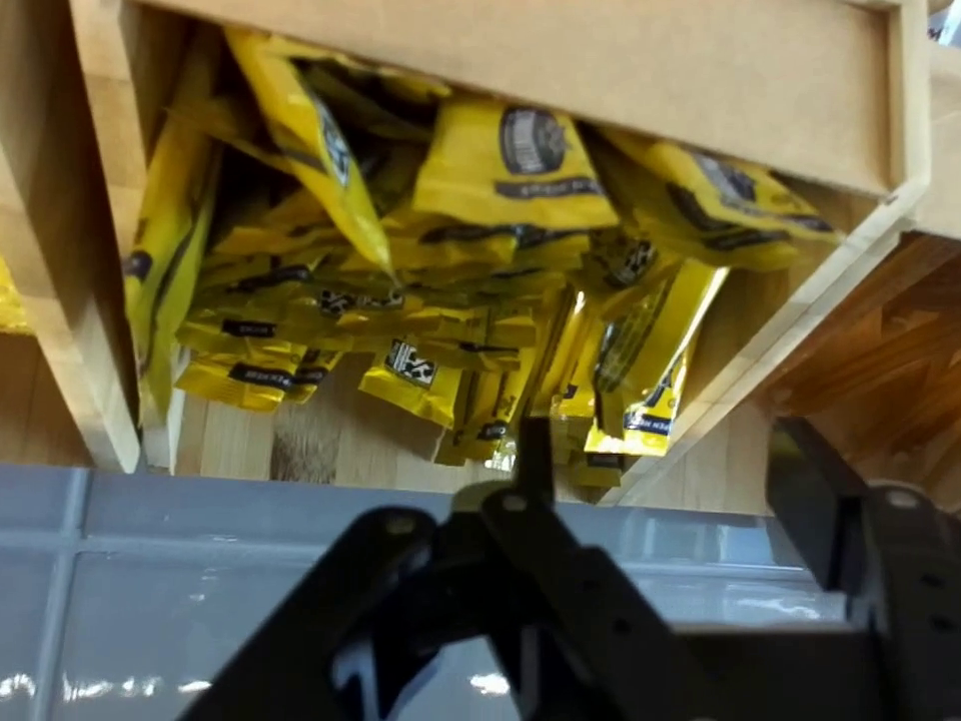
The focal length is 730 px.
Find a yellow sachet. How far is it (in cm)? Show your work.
Location: (507, 171)
Opposite edges: (431, 148), (602, 188)
Span in the image = √((602 - 431)² + (188 - 148)²) = 176 px
Physical span ≈ 2.8 cm
Distance from the camera = focal length × physical span / span in the image = 730 × 2.8 / 176 = 11.6 cm
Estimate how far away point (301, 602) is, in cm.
9.8
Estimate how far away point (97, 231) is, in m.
0.159
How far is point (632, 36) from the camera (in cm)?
14.2
